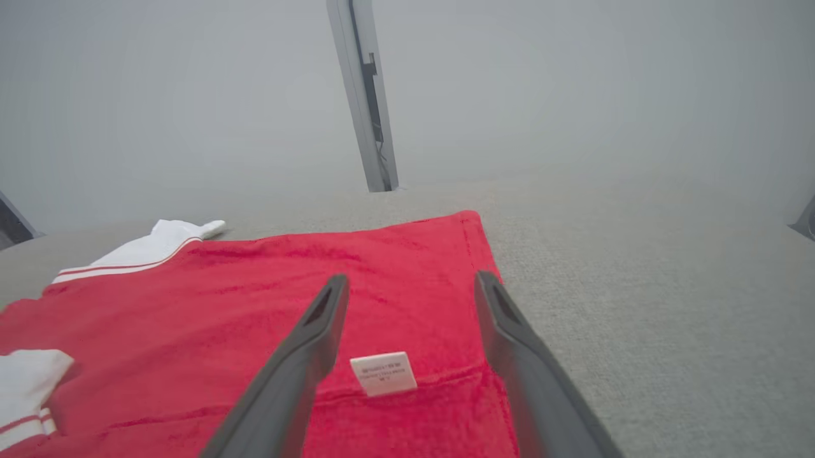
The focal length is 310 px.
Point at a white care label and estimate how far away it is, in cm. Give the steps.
Location: (383, 371)
Edge pixels: (357, 378), (411, 368)
Apparent size = √((411 - 357)² + (378 - 368)²) = 55 px
Actual size ≈ 2.6 cm
Depth = focal length × actual size / apparent size = 310 × 2.6 / 55 = 14.7 cm
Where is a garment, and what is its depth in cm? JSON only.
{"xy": [170, 329], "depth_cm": 22.2}
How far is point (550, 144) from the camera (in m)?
0.59
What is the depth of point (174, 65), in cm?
56.1
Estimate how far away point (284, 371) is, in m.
0.07
